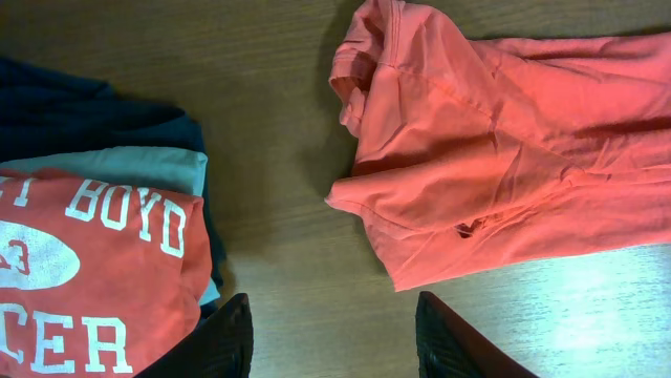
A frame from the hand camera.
**Question:** If only the left half of the picture were blacked out, would the fabric at <511, 171> be mostly blacked out too?
(a) no
(b) yes
**Answer:** a

**Question:** If the robot turned its wrist camera as little as possible so that the fabric at <511, 171> just slipped out of view, would it turn left or right?
(a) right
(b) left
**Answer:** b

